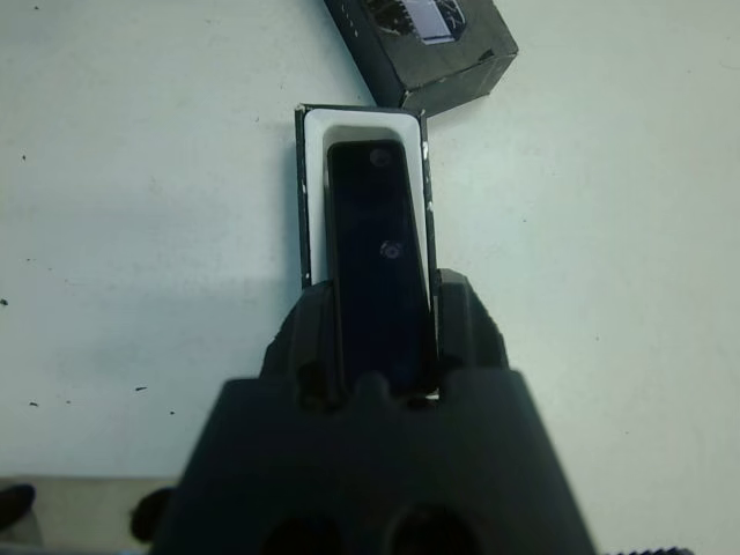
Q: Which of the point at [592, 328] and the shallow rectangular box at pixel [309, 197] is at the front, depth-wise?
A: shallow rectangular box at pixel [309, 197]
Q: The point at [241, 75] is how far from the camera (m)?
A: 0.141
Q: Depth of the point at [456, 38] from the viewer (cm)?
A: 13.0
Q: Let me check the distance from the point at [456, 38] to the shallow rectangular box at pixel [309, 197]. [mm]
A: 84
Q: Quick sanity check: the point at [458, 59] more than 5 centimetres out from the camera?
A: Yes.
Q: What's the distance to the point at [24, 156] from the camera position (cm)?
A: 12.6
